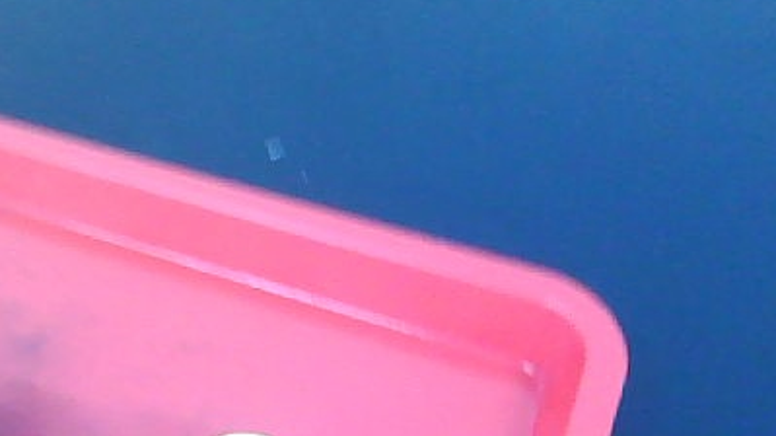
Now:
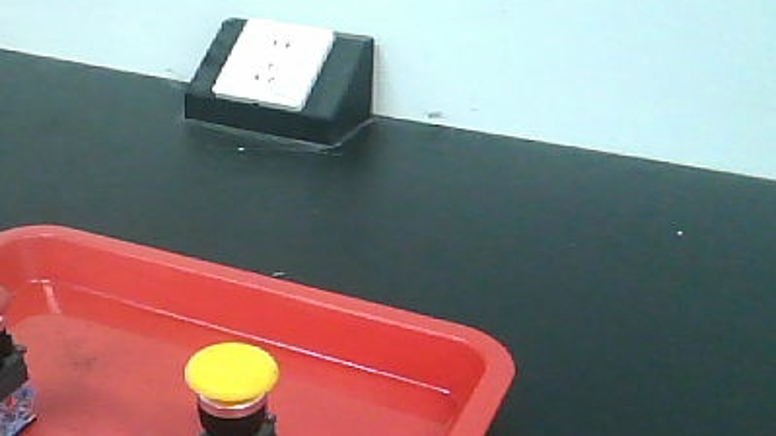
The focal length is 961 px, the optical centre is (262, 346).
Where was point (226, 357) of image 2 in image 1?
out of view
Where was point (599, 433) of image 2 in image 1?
[738, 417]
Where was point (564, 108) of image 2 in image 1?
out of view
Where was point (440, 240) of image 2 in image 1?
[493, 68]
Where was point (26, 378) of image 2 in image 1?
out of view
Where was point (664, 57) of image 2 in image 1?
out of view
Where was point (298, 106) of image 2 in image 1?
out of view
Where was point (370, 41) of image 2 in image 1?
out of view
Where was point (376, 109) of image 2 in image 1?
out of view
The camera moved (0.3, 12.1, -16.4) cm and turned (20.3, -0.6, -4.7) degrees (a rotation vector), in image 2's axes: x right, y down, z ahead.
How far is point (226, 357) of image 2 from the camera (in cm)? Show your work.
In image 1: out of view, so can't triangulate
Depth ≈ 41.0 cm
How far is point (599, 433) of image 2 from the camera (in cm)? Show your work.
In image 1: (738, 417)
Lens distortion: small
Corrected for the turn = (738, 417) rotated by (-20.3, 0.6, 4.7) degrees = (778, 832)
Shift in y = 832 - 433 = 399 px
Pixels from centre = 832 - 346 = 486 px
Depth = (focal length · move down - pixels from centre · move ahead) / shift = (961 · 12.1 - 486 · (-16.4)) / 399 = (11628.1 - (-7970.4)) / 399 = 19598.5 / 399 = 49.1 cm
